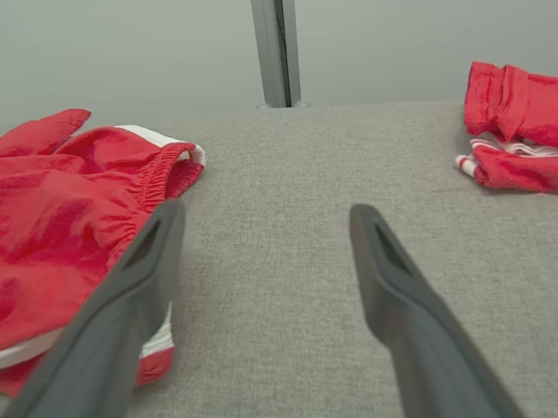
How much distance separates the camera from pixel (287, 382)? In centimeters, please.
Around 17.9 centimeters.
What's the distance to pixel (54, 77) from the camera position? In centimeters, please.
It's 74.8 centimeters away.
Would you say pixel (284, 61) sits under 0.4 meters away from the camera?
no
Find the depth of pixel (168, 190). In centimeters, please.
About 28.2 centimeters.
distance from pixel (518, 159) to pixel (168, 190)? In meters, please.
Roughly 0.225 meters in a straight line.
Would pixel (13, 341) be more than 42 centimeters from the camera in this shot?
no
